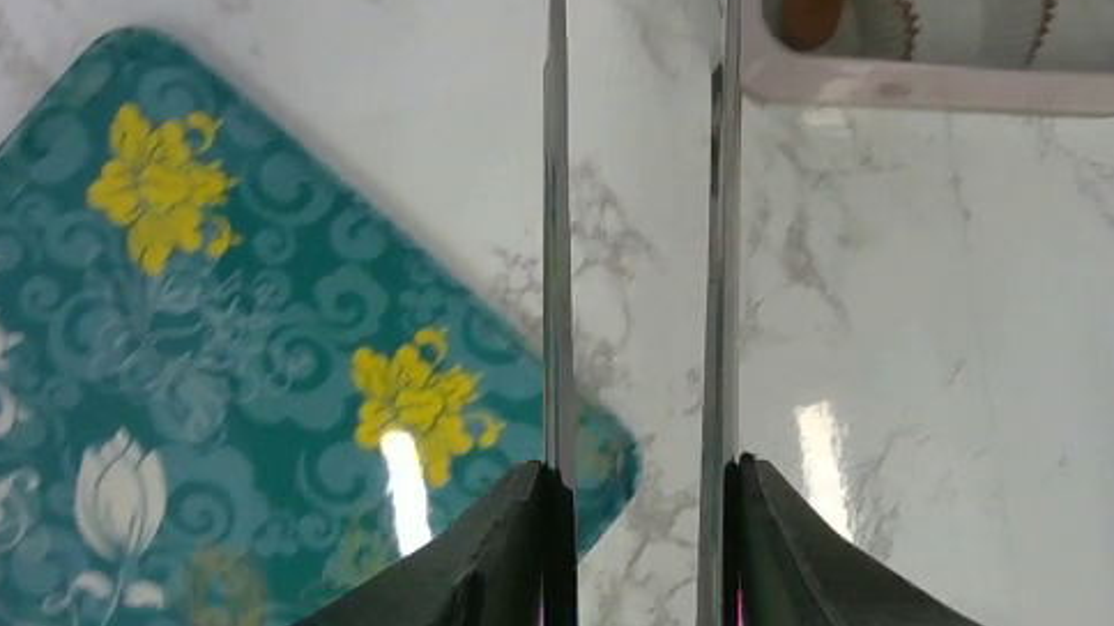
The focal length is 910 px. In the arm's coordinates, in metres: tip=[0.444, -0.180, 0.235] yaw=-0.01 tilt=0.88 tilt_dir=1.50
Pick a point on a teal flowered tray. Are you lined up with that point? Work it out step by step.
Teal flowered tray: pixel (199, 392)
Going straight down, the gripper lands at: (602, 415)
Gap right in the image ≈ -0.158 m
Gap up in the image ≈ 0.010 m
Image right, in the arm's axes = (cos(yaw), sin(yaw)) = (cos(-0.01), sin(-0.01)) = (1.000, -0.010)
Image up, in the arm's axes = (-sin(yaw), cos(yaw)) = (0.010, 1.000)
Move = gap right × image right + gap up × image up = -0.158 × (1.000, -0.010) + 0.010 × (0.010, 1.000) = (-0.158, 0.012) m
Goal = tip + move = (0.444, -0.180) + (-0.158, 0.012) = (0.286, -0.168) m
Length of the move = √((-0.158)² + 0.012²) = 0.158 m
Lined up (within 0.02 m)? 0.158 ≥ 0.02, so no
